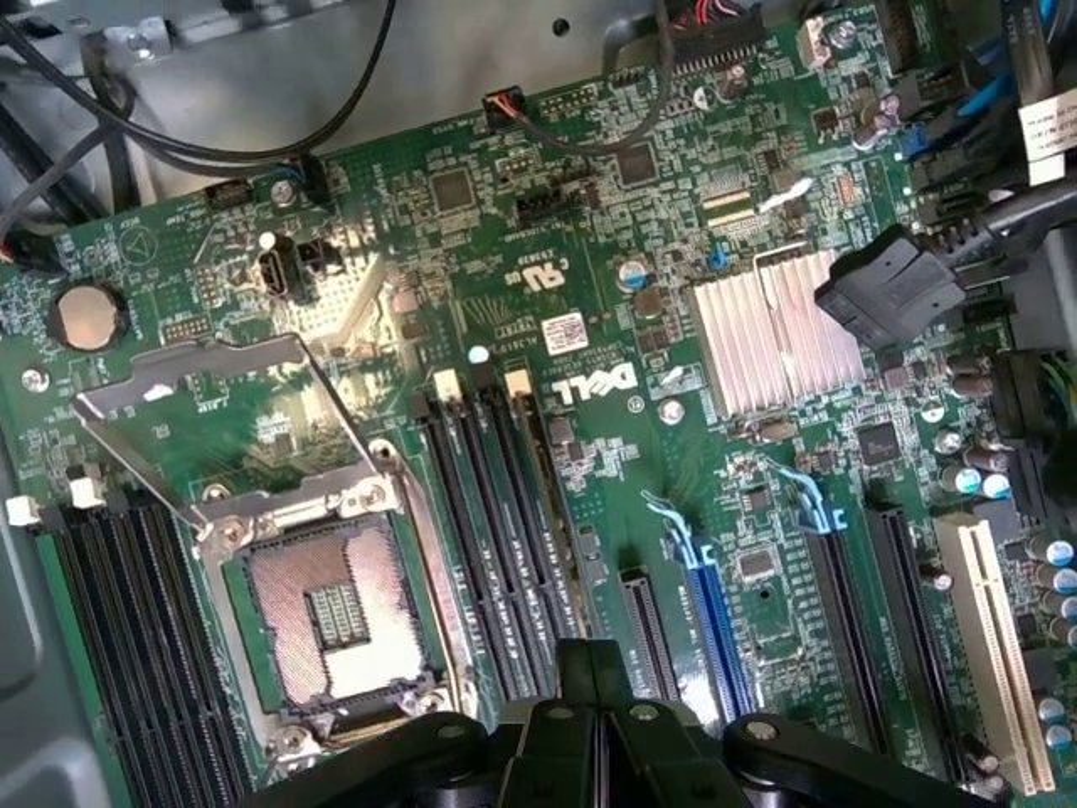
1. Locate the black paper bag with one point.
No black paper bag visible.
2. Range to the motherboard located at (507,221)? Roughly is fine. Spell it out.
Twenty-one centimetres.
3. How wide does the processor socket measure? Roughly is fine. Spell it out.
Five centimetres.
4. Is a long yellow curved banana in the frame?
No.
